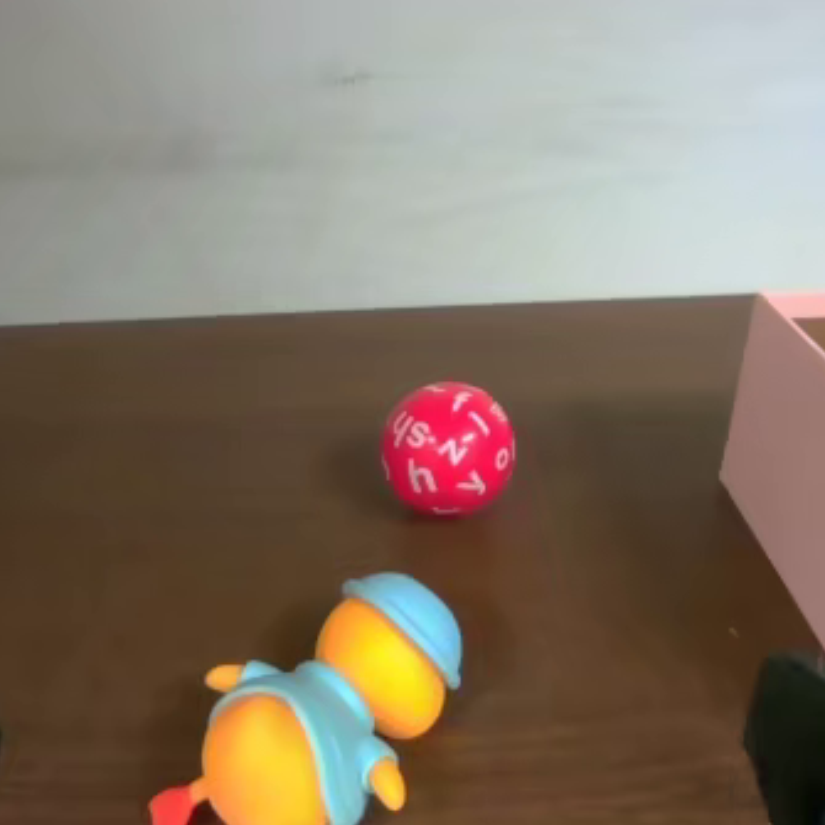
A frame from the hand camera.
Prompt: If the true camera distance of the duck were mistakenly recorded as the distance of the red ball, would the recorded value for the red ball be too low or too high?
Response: too low

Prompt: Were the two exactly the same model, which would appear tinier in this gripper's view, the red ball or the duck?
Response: the red ball

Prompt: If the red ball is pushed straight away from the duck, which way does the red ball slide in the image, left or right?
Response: right

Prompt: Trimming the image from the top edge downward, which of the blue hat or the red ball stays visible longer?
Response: the blue hat

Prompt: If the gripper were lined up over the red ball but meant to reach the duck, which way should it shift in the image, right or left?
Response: left

